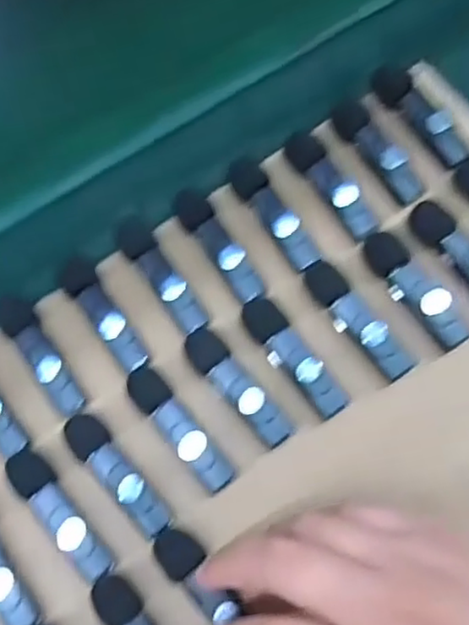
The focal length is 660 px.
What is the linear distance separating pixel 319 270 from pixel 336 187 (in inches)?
1.70

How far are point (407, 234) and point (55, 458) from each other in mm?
196

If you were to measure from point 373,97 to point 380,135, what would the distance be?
2.3cm

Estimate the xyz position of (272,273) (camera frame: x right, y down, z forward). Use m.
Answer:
(0.018, -0.019, 0.329)

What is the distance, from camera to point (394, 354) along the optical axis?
1.014 feet

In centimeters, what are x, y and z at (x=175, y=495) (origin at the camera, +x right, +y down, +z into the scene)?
(-2.6, 8.1, 28.9)

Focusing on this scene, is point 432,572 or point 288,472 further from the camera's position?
point 288,472

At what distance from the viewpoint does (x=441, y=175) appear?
34.4 cm

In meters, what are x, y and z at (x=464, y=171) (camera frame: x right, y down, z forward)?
(0.112, -0.069, 0.343)

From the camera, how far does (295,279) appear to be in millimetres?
327

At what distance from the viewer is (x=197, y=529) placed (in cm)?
28.2

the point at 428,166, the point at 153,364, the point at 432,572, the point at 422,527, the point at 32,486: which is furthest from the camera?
the point at 428,166

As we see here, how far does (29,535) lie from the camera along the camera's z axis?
28.7cm

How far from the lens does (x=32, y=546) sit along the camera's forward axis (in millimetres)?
286

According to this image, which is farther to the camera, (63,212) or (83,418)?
(63,212)

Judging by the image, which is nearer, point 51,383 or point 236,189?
point 51,383

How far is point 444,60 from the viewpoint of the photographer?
422 millimetres

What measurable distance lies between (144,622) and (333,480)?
0.101 metres

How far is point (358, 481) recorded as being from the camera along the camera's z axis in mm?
295

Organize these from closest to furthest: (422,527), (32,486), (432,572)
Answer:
(432,572) < (422,527) < (32,486)

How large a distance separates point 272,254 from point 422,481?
127 mm

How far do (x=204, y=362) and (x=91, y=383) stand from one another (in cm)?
5.3

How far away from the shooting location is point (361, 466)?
0.298m
